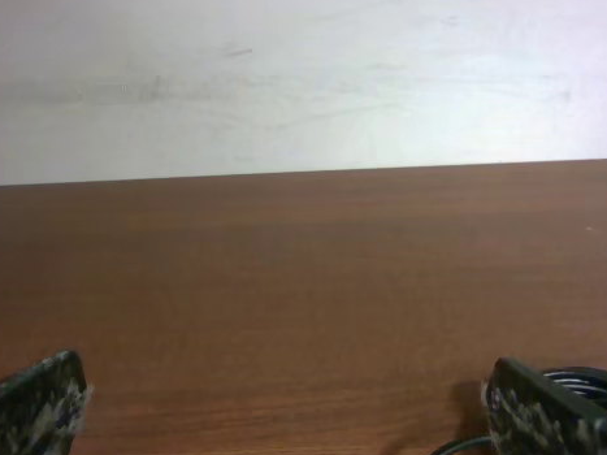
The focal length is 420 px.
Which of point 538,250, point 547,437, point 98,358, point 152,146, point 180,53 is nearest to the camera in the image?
point 547,437

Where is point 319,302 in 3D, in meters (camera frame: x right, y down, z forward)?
(0.014, 0.066, 0.375)

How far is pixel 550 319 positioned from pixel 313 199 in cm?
29.7

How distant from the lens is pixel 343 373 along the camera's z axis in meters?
0.31

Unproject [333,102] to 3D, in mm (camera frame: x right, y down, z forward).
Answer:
(40, -171, 577)

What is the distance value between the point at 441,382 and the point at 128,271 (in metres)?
0.31

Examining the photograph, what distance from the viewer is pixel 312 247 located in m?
0.45

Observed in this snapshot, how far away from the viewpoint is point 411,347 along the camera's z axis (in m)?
0.33

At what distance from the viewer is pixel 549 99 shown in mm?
593

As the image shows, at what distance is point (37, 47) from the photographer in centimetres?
51.9

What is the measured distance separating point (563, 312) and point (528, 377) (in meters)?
0.33

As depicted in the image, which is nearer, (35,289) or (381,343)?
(381,343)

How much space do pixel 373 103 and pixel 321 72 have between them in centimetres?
8.4

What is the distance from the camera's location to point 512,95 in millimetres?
587

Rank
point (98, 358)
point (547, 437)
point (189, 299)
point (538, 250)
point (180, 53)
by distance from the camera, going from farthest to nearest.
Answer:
1. point (180, 53)
2. point (538, 250)
3. point (189, 299)
4. point (98, 358)
5. point (547, 437)

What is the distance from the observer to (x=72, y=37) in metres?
0.52

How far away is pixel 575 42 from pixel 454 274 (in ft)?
1.28

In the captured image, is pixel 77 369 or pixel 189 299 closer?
pixel 77 369

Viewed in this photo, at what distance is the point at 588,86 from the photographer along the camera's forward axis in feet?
1.93

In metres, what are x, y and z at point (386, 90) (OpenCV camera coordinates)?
(0.112, -0.186, 0.573)

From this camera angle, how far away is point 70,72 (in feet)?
1.76

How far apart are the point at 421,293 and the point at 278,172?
31.4 centimetres

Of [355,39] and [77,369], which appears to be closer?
[77,369]
